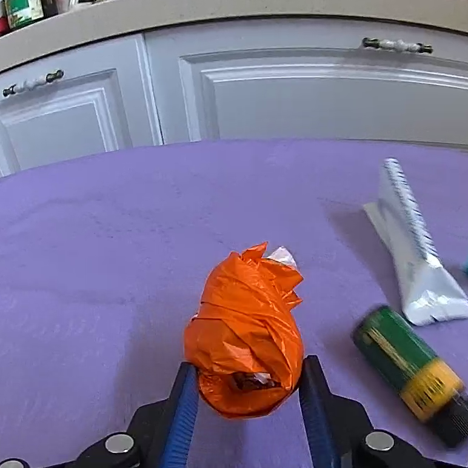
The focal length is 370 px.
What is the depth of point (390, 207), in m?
0.207
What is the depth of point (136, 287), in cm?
20.3
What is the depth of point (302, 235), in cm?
22.6
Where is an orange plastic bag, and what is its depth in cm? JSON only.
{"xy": [244, 344], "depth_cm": 10.4}
